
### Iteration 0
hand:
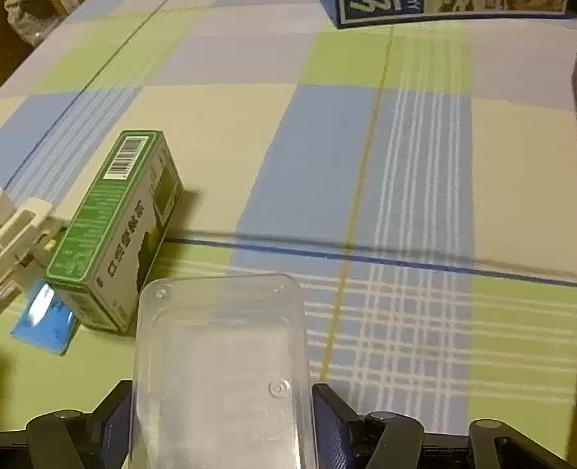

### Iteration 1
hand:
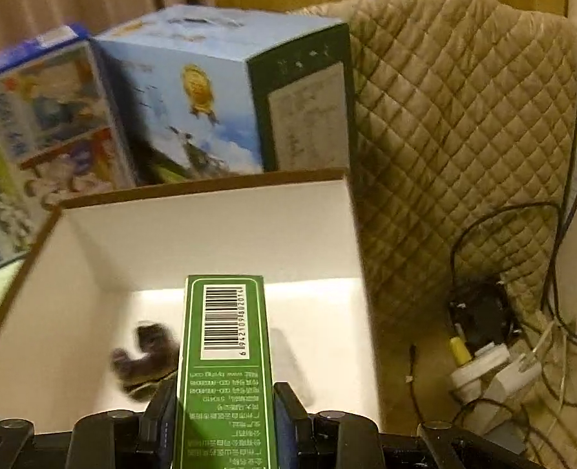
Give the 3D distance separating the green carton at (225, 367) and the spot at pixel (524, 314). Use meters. ~0.778 m
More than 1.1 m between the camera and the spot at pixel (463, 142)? no
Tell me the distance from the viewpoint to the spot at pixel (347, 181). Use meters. ~0.373 m
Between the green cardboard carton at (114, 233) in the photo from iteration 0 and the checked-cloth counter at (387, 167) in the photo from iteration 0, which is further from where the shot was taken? the checked-cloth counter
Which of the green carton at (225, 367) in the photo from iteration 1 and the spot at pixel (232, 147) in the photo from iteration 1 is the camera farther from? the spot at pixel (232, 147) in the photo from iteration 1
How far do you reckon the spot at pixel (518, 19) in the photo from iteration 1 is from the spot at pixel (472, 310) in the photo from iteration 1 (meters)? ~0.443 m
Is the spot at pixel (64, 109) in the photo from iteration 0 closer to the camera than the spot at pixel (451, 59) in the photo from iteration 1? yes
